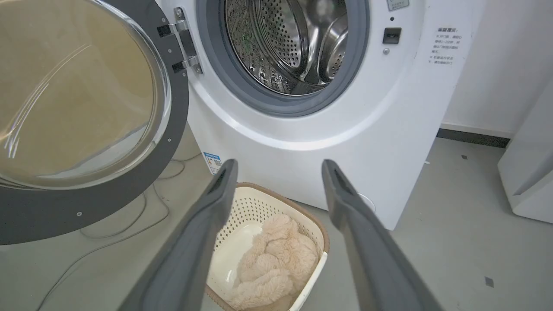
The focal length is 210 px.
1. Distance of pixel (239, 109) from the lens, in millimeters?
537 mm.
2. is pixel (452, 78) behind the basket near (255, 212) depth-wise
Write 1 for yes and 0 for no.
0
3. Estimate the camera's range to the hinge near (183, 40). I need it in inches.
18.2 in.
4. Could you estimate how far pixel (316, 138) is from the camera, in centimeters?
48.1 cm.
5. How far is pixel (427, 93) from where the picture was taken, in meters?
0.315 m.
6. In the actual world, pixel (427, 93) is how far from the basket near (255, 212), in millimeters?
483 mm.
